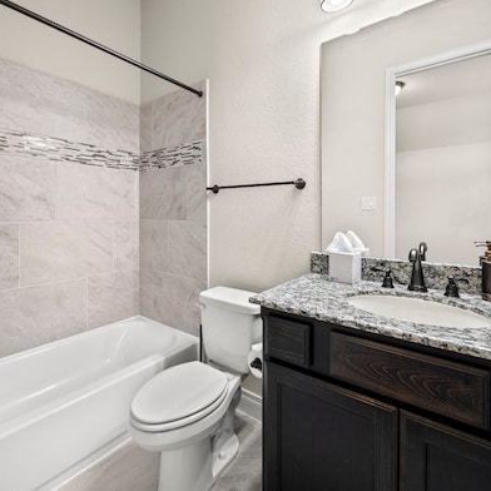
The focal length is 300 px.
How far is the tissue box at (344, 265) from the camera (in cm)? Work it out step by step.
Opposite edges: (328, 267), (361, 267)
True size ≈ 14.3 cm
Size in pixels = 361 - 328 = 33 px
Distance from the camera = focal length · true size / size in pixels = 300 · 14.3 / 33 = 130.0 cm
